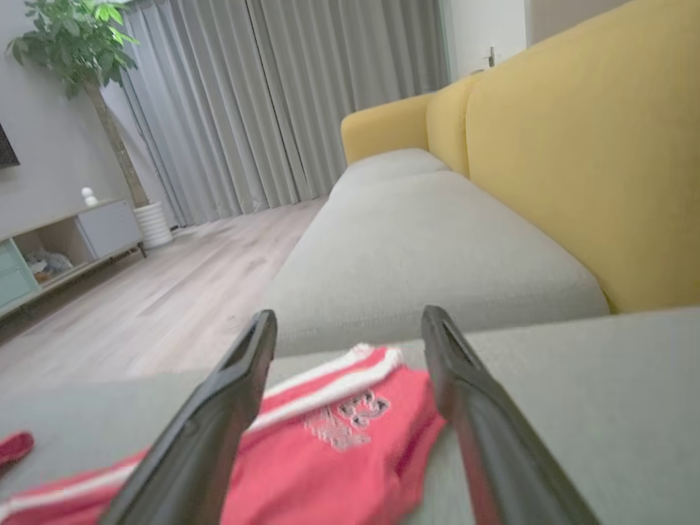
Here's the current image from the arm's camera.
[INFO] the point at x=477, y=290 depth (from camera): 0.51 m
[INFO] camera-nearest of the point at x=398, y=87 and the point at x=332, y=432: the point at x=332, y=432
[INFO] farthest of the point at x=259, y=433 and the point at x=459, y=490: the point at x=259, y=433
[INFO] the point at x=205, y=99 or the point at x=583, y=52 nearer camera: the point at x=583, y=52
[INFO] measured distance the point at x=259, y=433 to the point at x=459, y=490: 0.14 m
